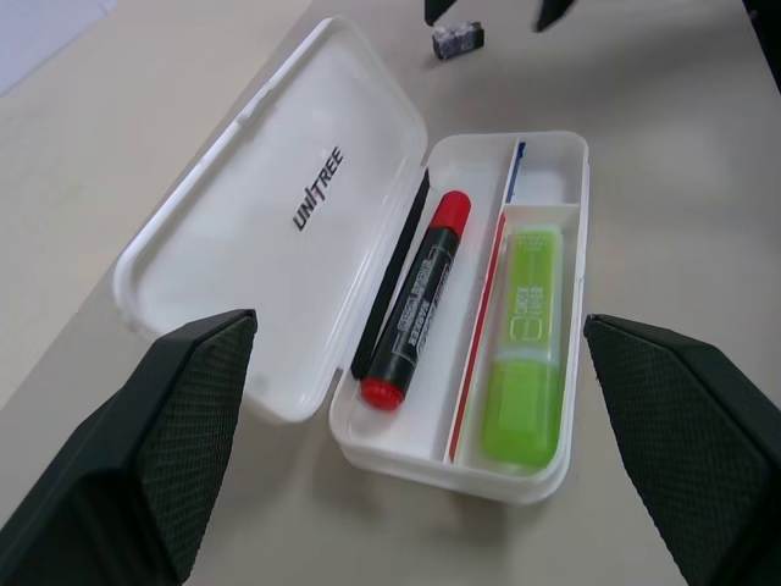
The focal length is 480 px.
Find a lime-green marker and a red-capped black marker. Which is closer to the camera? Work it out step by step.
Lime-green marker: pixel (527, 383), depth ~ 18.9 cm
Red-capped black marker: pixel (403, 341), depth ~ 21.3 cm
Comparison: 18.9 < 21.3
Answer: lime-green marker
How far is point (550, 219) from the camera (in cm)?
24.5
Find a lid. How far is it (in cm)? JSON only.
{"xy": [283, 222], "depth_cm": 19.1}
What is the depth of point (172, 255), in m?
0.15
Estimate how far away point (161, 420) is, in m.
0.06
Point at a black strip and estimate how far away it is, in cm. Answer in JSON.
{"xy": [361, 359], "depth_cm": 21.8}
